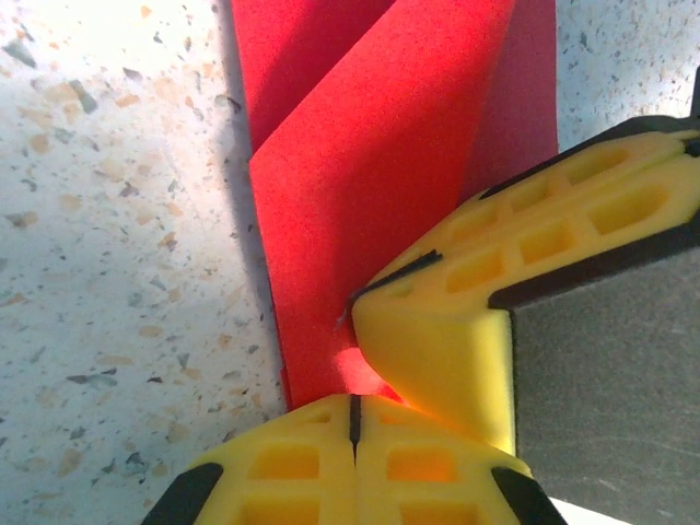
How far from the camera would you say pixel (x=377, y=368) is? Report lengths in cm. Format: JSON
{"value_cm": 8.7}
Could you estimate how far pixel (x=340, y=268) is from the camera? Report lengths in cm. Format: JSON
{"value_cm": 8.7}
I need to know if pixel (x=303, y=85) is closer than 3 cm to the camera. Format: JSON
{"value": false}
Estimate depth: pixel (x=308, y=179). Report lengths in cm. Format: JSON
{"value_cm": 8.1}
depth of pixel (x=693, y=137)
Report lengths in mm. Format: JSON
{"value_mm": 66}
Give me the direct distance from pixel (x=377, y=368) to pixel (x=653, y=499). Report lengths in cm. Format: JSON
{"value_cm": 4.9}
